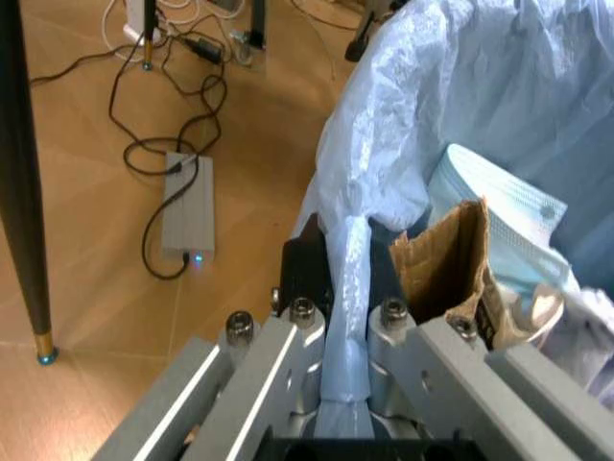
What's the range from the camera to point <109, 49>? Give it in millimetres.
Around 1020 mm.
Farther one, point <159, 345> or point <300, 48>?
Point <300, 48>, I'd say.
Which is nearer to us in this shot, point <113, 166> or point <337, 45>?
I'd say point <113, 166>.
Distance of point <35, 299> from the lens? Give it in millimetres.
It's roughly 490 mm from the lens.
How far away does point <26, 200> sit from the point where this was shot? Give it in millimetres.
Maybe 386 mm.
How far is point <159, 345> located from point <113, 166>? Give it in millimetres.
~412 mm
